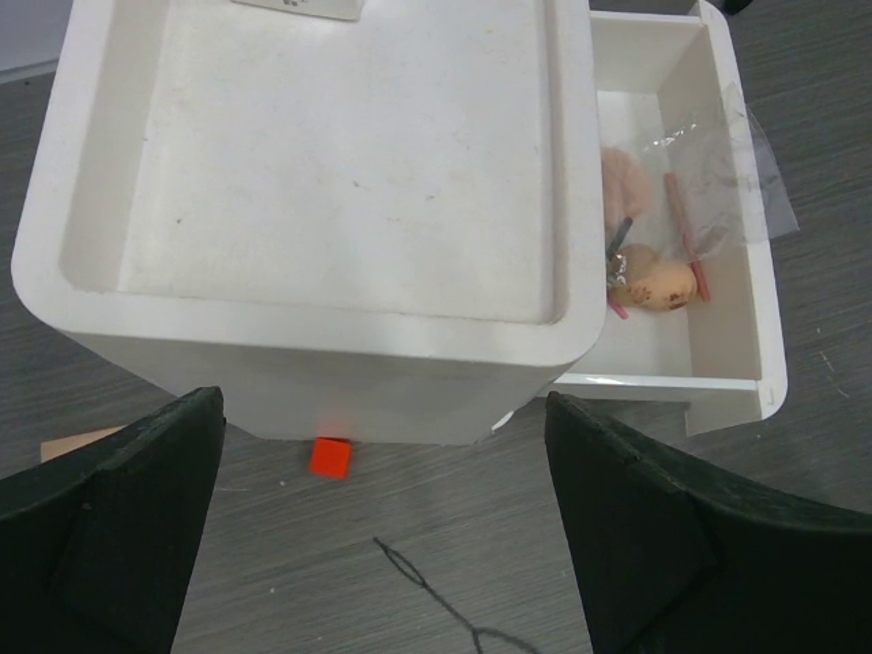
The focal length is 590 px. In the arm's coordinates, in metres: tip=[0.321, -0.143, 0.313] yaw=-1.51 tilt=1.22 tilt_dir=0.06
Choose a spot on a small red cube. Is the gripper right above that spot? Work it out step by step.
Small red cube: at (330, 448)
Where the gripper would land: (388, 493)
Offset right in the image: about -0.040 m
Offset up in the image: about 0.029 m
Image right, in the arm's axes = (cos(yaw), sin(yaw)) = (cos(-1.51), sin(-1.51)) = (0.061, -0.998)
Image up, in the arm's axes = (-sin(yaw), cos(yaw)) = (0.998, 0.061)
Move = offset right * image right + offset up * image up = -0.040 * (0.061, -0.998) + 0.029 * (0.998, 0.061) = (0.027, 0.042) m
Target = tip + move = (0.321, -0.143) + (0.027, 0.042) = (0.348, -0.101) m
Length of the move = sqrt(0.027^2 + 0.042^2) = 0.050 m
Lined up (within 0.02 m)? 0.050 >= 0.02, so no
